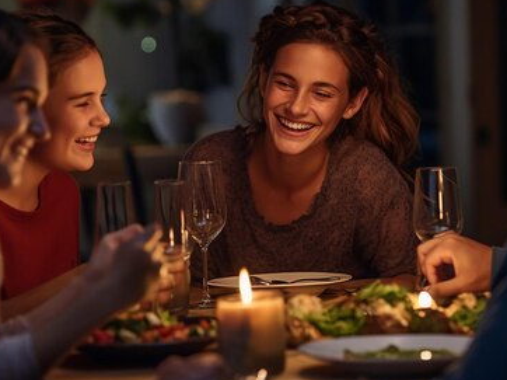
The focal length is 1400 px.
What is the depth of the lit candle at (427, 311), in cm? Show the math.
Edge pixels: (423, 290), (423, 333)
True span: about 5.8 cm
Span in pixels = 333 - 290 = 43 px
Depth = focal length * true span / span in pixels = 1400 * 5.8 / 43 = 188.8 cm
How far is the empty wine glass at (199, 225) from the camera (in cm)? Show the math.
Edge pixels: (186, 161), (210, 306)
True span: about 24.1 cm
Span in pixels = sqrt((210 - 186)^2 + (306 - 161)^2) = 147 px
Depth = focal length * true span / span in pixels = 1400 * 24.1 / 147 = 229.5 cm
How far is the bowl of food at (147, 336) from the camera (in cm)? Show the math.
Edge pixels: (84, 341), (214, 340)
True span: about 17.0 cm
Span in pixels = sqrt((214 - 84)^2 + (341 - 340)^2) = 130 px
Depth = focal length * true span / span in pixels = 1400 * 17.0 / 130 = 183.1 cm
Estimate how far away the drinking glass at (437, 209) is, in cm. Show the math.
Edge pixels: (425, 166), (425, 242)
True span: about 12.2 cm
Span in pixels = 242 - 166 = 76 px
Depth = focal length * true span / span in pixels = 1400 * 12.2 / 76 = 224.7 cm
